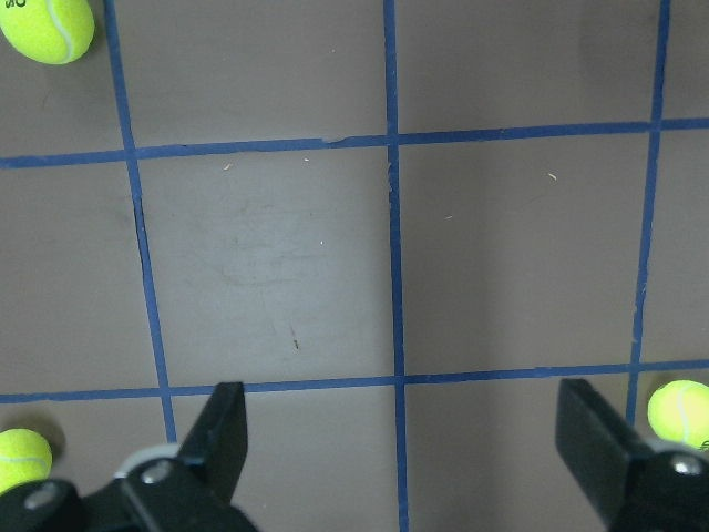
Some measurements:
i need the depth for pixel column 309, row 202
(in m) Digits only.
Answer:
0.490
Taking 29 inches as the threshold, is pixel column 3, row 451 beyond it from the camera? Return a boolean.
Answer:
false
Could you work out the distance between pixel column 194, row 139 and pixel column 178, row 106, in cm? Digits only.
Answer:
3.1
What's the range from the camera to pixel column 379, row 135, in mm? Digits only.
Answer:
475
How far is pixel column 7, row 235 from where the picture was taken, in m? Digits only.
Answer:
0.494
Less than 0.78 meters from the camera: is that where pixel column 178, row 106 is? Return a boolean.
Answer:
true
